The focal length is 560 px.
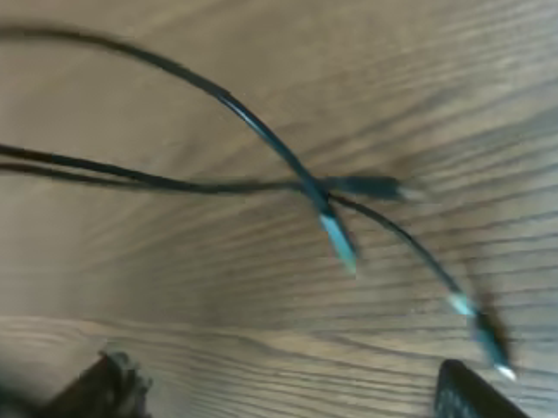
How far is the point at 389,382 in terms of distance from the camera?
29.2 cm

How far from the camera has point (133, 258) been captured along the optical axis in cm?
42.6

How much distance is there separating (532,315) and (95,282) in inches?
13.19

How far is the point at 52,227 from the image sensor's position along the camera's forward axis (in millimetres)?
500

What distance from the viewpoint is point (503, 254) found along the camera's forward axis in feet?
0.829

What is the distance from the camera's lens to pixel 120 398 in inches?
3.18

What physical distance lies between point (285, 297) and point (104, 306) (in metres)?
0.186

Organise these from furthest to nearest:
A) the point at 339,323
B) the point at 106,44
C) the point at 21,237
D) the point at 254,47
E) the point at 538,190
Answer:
the point at 21,237
the point at 106,44
the point at 254,47
the point at 339,323
the point at 538,190

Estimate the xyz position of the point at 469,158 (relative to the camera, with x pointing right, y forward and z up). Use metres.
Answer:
(0.090, 0.261, 0.024)

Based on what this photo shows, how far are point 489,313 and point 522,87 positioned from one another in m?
0.104

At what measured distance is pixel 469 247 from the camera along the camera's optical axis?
0.263m

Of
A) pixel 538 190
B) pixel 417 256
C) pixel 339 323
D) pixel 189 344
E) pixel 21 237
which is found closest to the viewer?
pixel 538 190

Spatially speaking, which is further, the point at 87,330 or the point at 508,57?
the point at 87,330

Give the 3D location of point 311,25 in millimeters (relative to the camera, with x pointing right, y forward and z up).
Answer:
(19, 317, 106)

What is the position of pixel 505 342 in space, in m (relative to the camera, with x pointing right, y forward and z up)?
(0.103, 0.254, -0.061)

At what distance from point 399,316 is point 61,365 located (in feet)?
1.097

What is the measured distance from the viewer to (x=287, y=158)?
331mm

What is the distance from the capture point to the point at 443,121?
26.8 centimetres

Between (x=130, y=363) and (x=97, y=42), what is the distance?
0.834 feet

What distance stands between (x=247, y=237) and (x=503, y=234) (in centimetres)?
15.7

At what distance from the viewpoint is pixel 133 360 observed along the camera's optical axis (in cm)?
42.9

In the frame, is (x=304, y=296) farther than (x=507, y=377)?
Yes
